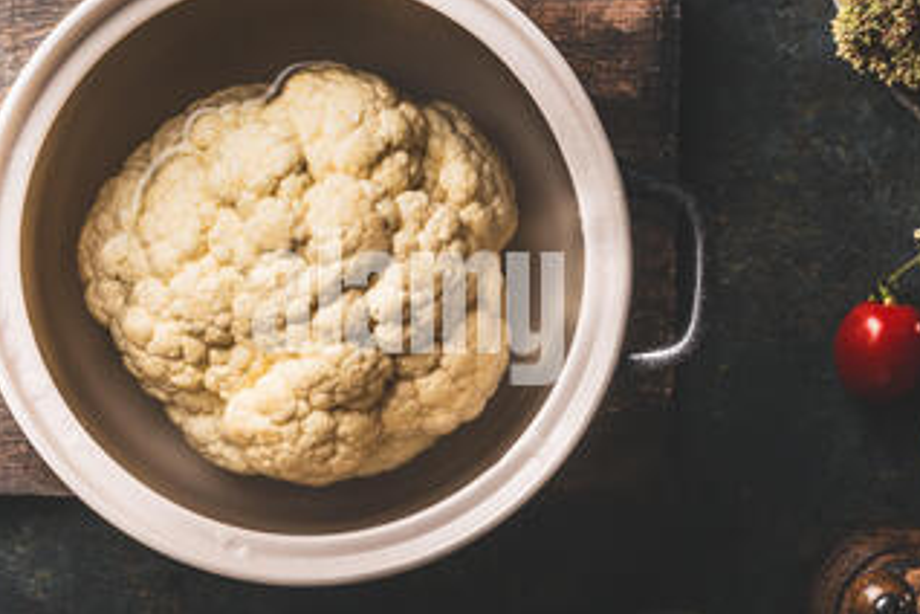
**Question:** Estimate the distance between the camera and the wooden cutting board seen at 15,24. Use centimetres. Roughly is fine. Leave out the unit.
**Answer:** 58

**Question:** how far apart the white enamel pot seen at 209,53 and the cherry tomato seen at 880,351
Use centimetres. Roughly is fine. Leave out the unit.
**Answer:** 29

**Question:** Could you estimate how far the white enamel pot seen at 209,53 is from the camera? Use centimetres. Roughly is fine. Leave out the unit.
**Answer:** 53

